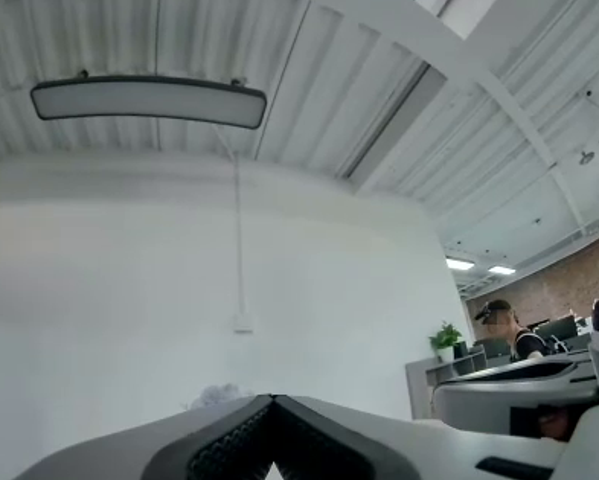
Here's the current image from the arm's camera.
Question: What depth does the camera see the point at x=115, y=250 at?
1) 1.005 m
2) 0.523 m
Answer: 1

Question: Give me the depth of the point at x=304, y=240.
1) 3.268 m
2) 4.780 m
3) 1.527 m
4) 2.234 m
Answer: 3

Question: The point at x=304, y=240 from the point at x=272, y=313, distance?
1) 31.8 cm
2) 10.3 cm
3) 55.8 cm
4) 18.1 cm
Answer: 3

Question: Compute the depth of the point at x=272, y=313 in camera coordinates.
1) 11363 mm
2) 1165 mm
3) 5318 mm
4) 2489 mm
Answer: 2

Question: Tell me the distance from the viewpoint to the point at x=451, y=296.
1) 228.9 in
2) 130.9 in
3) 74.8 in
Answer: 3

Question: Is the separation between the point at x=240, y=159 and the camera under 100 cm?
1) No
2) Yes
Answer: 1

